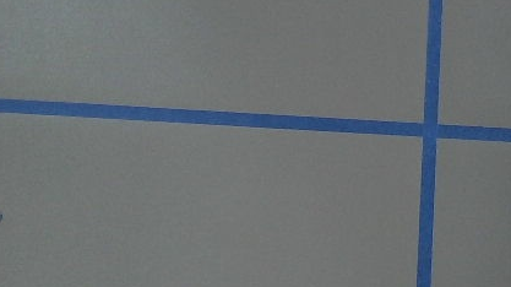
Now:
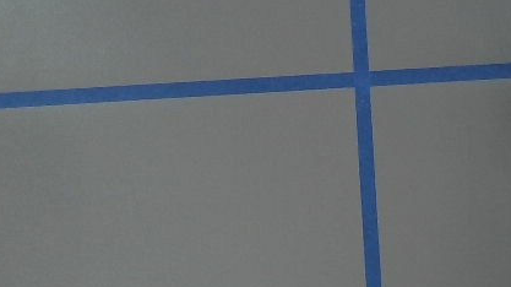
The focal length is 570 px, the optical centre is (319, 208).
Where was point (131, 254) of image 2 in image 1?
[201, 264]
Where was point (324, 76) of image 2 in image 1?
[396, 124]
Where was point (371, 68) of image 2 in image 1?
[440, 121]
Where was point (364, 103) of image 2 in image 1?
[430, 152]
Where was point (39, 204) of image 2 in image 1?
[123, 208]
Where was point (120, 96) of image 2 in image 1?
[210, 120]
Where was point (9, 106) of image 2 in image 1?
[107, 116]
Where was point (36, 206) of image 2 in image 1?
[119, 210]
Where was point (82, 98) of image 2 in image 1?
[175, 118]
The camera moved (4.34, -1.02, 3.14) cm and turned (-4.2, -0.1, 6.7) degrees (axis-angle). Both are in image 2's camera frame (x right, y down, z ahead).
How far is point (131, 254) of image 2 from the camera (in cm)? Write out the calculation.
Same point in image 1: (201, 264)
Lens distortion: small
With the camera's turn undone = (201, 264) rotated by (4.2, 0.1, -6.7) degrees = (208, 235)
Shift in x = 208 - 131 = 77 px
Pixels from centre = 208 - 319 = -111 px
Depth = (focal length * move right - pixels from centre * move ahead) / shift = (570 * 4.34 - (-111) * 3.14) / 77 = (2473.8 - (-348.54)) / 77 = 2822.34 / 77 = 36.7 cm
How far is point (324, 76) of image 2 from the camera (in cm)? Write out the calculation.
Same point in image 1: (396, 124)
Lens distortion: small
With the camera's turn undone = (396, 124) rotated by (4.2, 0.1, -6.7) degrees = (385, 72)
Shift in x = 385 - 324 = 61 px
Pixels from centre = 385 - 319 = 66 px
Depth = (focal length * move right - pixels from centre * move ahead) / shift = (570 * 4.34 - 66 * 3.14) / 61 = (2473.8 - 207.24) / 61 = 2266.56 / 61 = 37.2 cm
